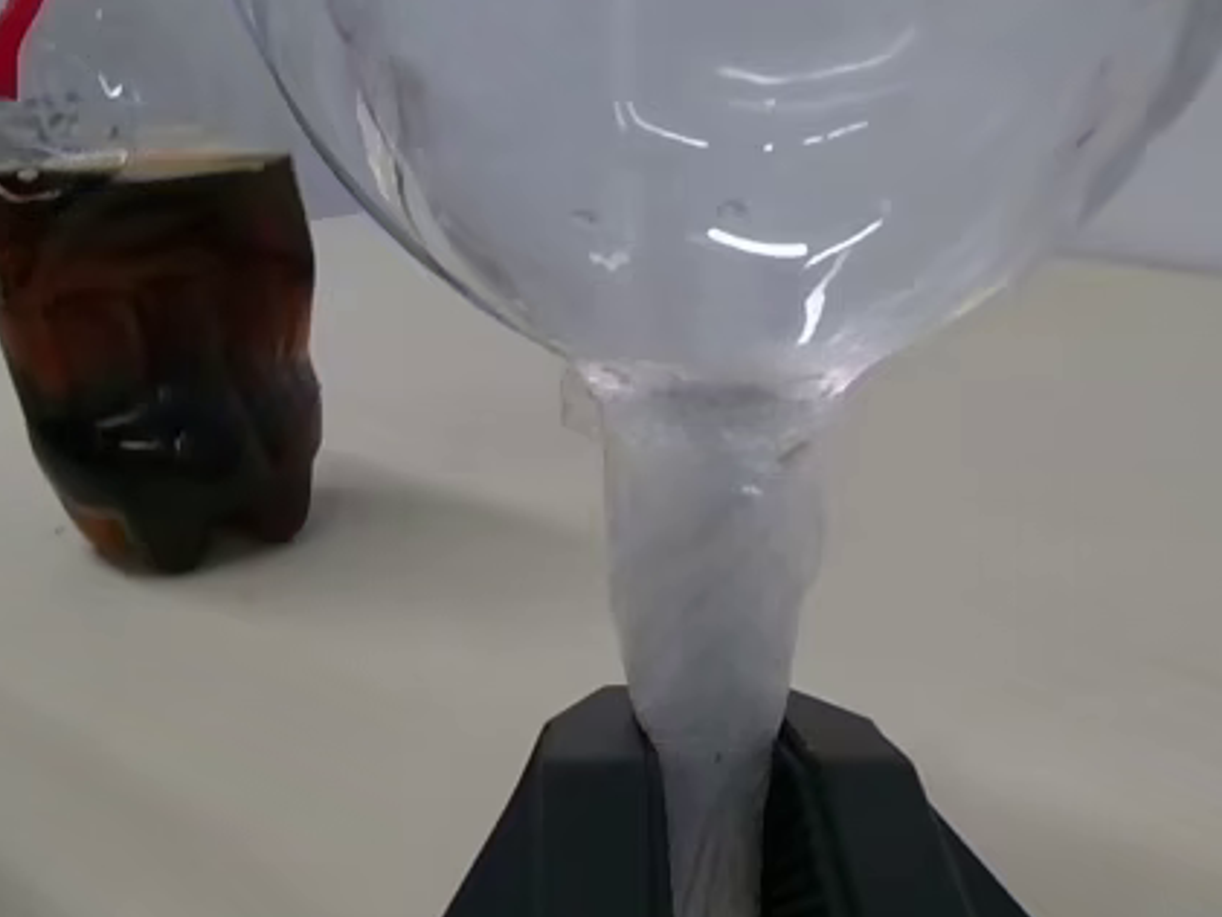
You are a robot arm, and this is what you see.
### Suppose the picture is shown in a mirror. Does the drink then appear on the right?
yes

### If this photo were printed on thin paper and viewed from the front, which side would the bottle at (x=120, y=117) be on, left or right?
left

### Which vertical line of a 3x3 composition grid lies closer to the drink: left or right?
left

